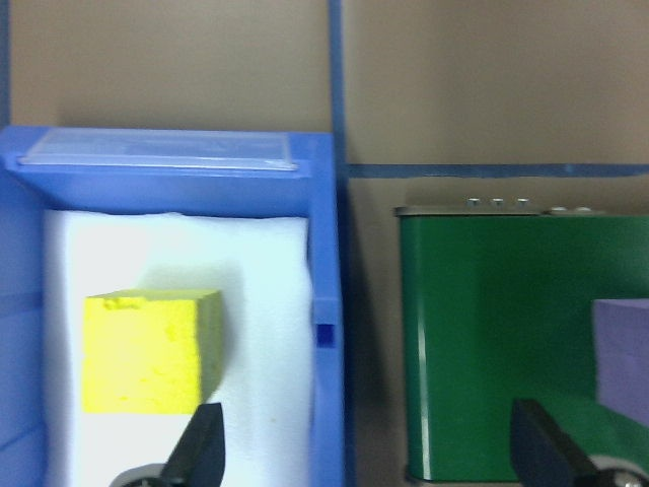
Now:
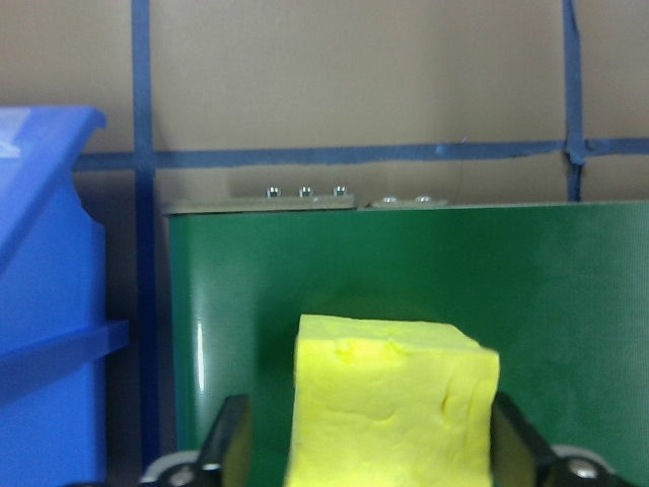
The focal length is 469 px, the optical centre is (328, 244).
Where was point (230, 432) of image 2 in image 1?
on the gripper
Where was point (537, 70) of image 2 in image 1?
out of view
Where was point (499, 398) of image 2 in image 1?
on the gripper
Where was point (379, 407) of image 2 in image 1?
out of view
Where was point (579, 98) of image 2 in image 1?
out of view
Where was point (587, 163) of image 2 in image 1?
out of view
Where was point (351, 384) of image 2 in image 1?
out of view
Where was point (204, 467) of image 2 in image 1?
on the gripper
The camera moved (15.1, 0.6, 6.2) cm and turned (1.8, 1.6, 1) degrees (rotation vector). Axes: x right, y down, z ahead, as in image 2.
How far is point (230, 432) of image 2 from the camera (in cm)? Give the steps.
In image 1: it moves with the camera, so can't triangulate
Depth by eye ≈ 12.4 cm
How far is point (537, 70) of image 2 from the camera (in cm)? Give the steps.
In image 1: out of view, so can't triangulate
Depth by eye ≈ 25.8 cm
